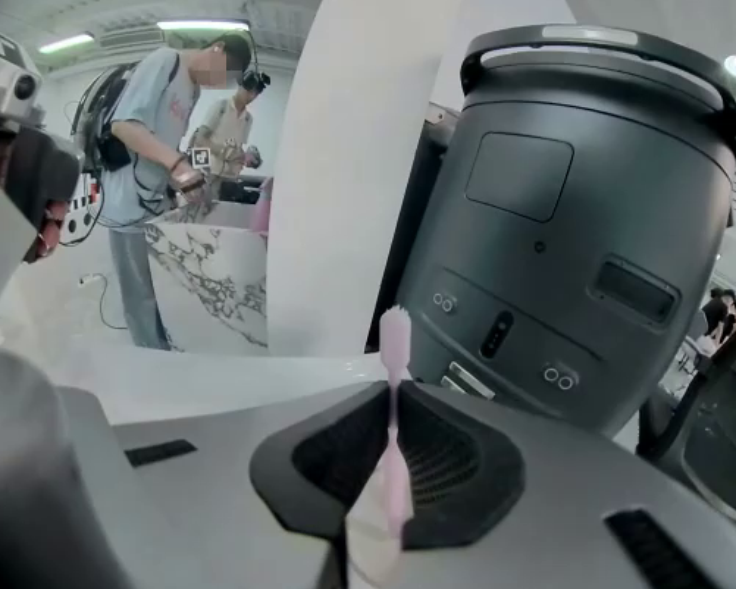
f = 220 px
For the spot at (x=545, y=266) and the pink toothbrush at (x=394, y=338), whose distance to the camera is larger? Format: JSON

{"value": "spot at (x=545, y=266)"}

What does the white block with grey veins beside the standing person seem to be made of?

Marble or a marble-look material

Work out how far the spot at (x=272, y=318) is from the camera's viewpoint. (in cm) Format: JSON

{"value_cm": 46.0}

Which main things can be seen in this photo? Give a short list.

Toothbrush, black gripper fingers, large dark machine, people, marble-patterned block, ceiling lights

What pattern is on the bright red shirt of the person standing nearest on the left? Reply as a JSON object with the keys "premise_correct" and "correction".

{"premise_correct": false, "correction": "The shirt is light blue, not bright red."}

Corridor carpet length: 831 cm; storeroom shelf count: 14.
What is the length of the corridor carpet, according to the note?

831 cm

